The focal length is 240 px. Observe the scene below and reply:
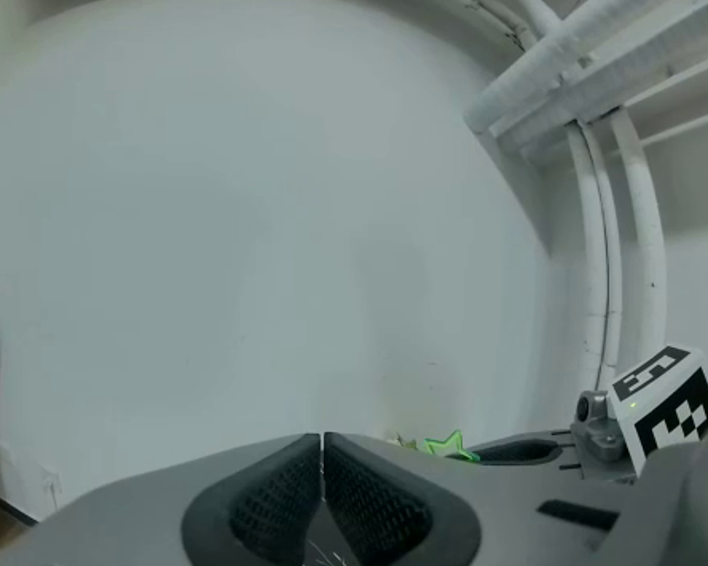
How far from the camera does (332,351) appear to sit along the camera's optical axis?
69.0 centimetres

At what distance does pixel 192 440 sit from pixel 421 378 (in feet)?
2.514

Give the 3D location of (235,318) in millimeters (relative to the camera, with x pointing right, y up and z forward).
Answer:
(-325, -91, 607)

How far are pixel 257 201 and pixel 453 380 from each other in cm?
90.6

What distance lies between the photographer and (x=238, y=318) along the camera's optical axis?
2.002 ft

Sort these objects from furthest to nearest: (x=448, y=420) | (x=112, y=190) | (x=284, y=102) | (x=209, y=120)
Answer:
(x=448, y=420)
(x=284, y=102)
(x=209, y=120)
(x=112, y=190)

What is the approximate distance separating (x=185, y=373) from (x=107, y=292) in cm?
33.8

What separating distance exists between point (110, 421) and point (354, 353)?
31.26 inches

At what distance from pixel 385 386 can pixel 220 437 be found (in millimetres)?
534

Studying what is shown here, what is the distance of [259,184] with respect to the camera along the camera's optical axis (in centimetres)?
67.8

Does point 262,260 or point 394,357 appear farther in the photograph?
point 394,357

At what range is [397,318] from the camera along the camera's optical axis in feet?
2.551

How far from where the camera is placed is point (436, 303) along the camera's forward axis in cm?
83.8

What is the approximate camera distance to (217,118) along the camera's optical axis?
0.659 meters

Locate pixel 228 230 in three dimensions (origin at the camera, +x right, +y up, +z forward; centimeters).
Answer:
(-35.0, 15.8, 63.2)

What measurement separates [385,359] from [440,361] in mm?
229

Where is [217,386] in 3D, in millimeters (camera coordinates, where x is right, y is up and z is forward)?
(-376, -282, 563)

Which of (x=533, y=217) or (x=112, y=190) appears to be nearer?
(x=112, y=190)

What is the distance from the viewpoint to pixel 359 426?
0.689 metres

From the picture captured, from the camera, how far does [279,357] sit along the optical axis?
0.634 m

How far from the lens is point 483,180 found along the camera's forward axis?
1.018 meters

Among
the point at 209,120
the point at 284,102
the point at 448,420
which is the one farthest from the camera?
the point at 448,420

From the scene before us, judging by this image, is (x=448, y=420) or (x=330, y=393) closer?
(x=330, y=393)
